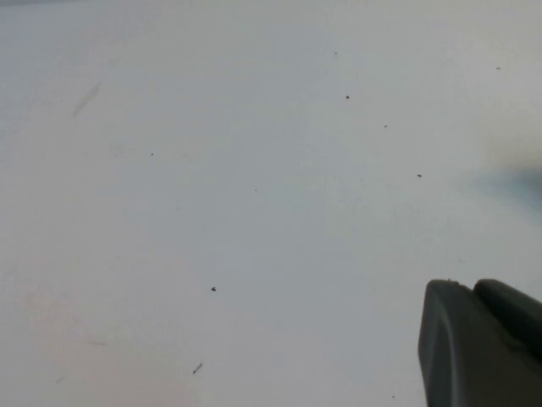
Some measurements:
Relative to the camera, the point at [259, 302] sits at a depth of 0.238 metres.
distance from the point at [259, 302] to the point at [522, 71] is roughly 0.237 metres
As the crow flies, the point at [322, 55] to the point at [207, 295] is 0.217 metres.
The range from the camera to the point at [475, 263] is 0.236 metres.
